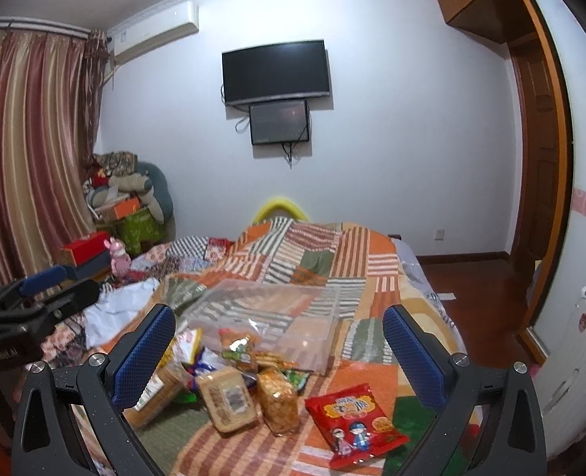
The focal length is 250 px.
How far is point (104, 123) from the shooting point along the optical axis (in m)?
1.627

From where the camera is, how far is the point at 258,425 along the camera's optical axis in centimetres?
24.0

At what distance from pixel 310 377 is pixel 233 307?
22.6 cm

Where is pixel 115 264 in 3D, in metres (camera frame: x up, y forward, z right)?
(-0.134, 1.003, -0.886)

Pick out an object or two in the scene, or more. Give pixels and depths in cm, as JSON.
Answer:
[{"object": "red snack bag", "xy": [356, 423], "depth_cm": 21.5}, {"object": "tan cracker block", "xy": [226, 397], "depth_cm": 23.3}, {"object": "smaller cracker pack", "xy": [278, 401], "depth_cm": 22.1}]

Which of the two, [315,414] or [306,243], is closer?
[315,414]

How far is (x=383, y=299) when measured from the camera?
0.560m

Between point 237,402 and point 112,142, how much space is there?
2405mm

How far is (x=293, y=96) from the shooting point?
56.59 inches

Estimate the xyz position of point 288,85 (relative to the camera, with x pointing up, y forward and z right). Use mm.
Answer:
(1008, 1409, -17)

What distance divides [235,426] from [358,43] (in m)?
2.007

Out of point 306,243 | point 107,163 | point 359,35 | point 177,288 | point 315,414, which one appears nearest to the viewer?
point 315,414

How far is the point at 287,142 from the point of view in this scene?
1.557 metres

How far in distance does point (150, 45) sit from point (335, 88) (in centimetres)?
158.4

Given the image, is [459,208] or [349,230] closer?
[349,230]

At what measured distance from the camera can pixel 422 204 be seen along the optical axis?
1682 mm

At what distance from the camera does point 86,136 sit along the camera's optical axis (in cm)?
145.1

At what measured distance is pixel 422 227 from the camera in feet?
5.731
